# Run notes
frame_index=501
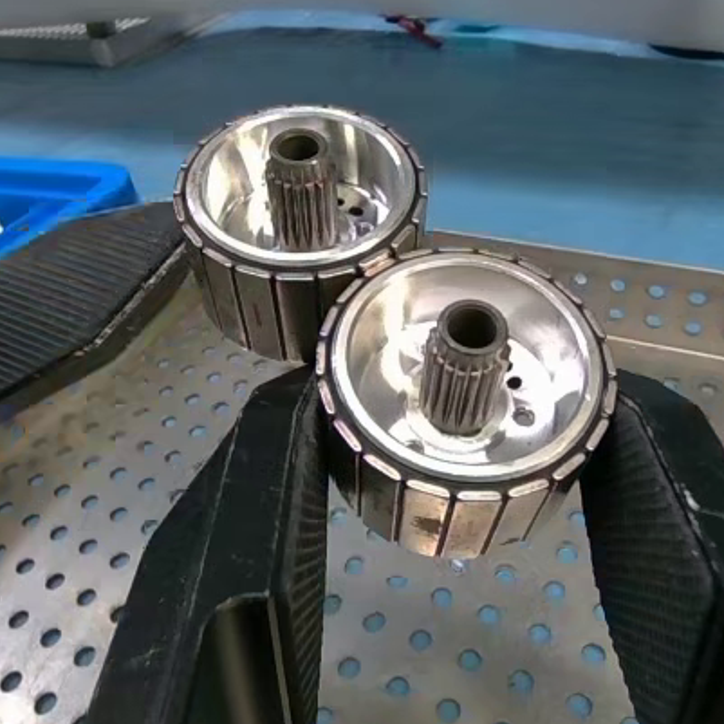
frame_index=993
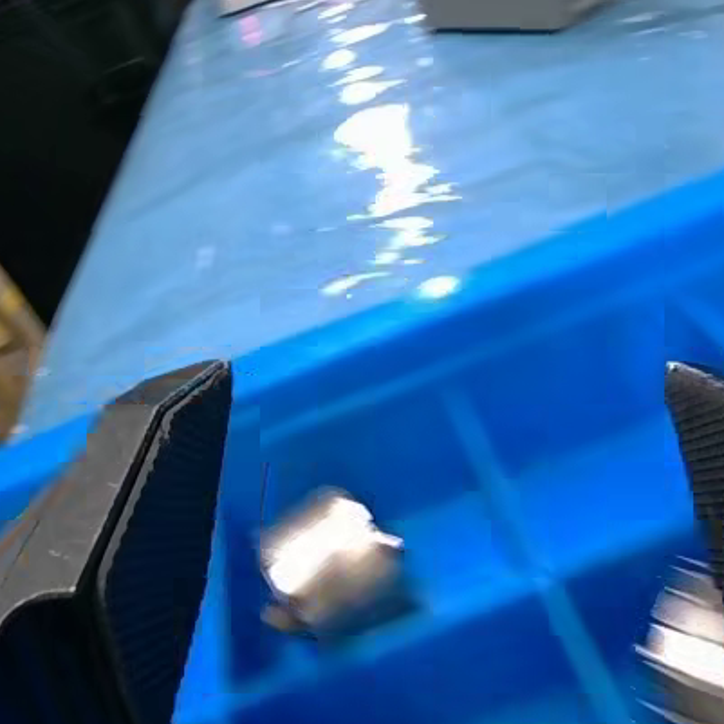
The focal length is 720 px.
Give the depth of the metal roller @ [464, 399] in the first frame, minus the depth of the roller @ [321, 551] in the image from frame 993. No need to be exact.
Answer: -2 inches
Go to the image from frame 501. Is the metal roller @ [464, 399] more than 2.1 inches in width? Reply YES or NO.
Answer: NO
